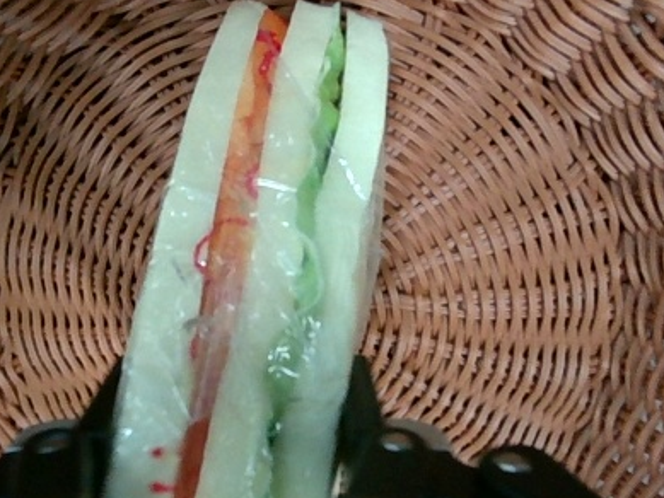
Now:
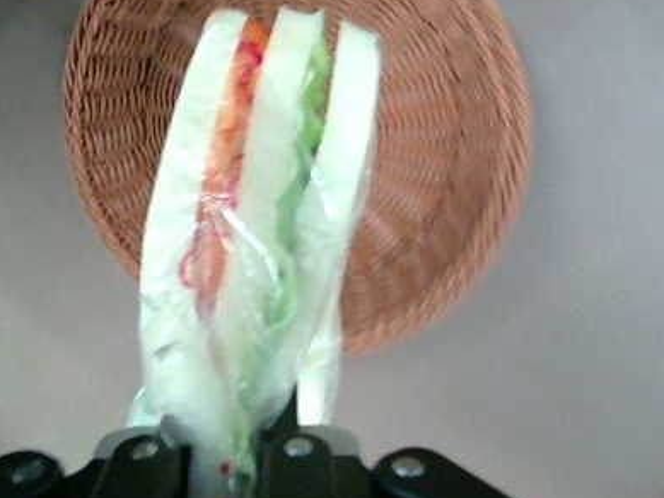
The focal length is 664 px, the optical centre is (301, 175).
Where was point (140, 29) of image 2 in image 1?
[18, 50]
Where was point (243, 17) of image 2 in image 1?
moved
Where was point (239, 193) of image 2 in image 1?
moved
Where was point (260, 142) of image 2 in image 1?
moved
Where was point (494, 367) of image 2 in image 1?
out of view
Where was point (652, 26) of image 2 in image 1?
out of view
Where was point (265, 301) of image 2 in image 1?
moved
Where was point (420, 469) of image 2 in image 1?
on the gripper
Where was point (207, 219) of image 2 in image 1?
moved
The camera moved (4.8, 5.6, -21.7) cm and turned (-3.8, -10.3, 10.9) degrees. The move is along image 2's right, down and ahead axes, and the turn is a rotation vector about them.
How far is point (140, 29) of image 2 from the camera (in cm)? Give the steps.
Match in image 1: (18, 50)
Lens distortion: small
Corrected for the turn = (18, 50) rotated by (3.8, 10.3, -10.9) degrees = (126, 55)
Disparity in y = 55 - 29 = 26 px
Pixels from centre = 55 - 175 = -120 px
Depth = (focal length * move down - pixels from centre * move ahead) / disparity = (664 * 5.6 - (-120) * (-21.7)) / 26 = (3718.4 - 2604) / 26 = 1114.4 / 26 = 42.9 cm
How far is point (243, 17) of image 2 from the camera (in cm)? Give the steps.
Match in image 1: it moved, so can't triangulate
Depth ≈ 15.2 cm
